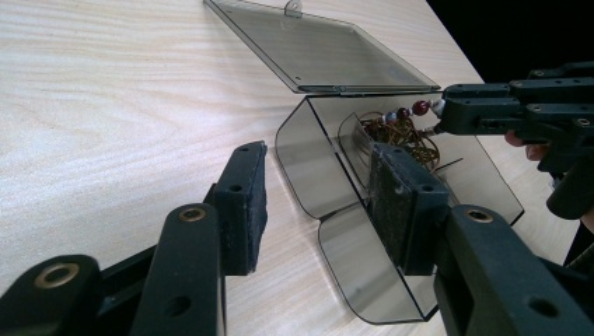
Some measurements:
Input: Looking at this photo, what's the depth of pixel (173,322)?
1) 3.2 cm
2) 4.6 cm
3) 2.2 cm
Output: 2) 4.6 cm
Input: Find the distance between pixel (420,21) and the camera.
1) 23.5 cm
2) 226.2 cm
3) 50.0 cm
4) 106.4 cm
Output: 3) 50.0 cm
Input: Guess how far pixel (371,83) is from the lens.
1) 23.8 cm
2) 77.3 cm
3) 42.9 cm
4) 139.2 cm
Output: 1) 23.8 cm
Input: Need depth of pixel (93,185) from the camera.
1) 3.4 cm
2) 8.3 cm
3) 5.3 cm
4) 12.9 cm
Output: 4) 12.9 cm
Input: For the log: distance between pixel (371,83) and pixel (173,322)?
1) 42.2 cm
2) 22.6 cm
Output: 2) 22.6 cm
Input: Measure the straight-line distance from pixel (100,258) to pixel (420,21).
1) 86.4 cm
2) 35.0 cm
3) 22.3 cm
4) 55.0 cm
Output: 4) 55.0 cm
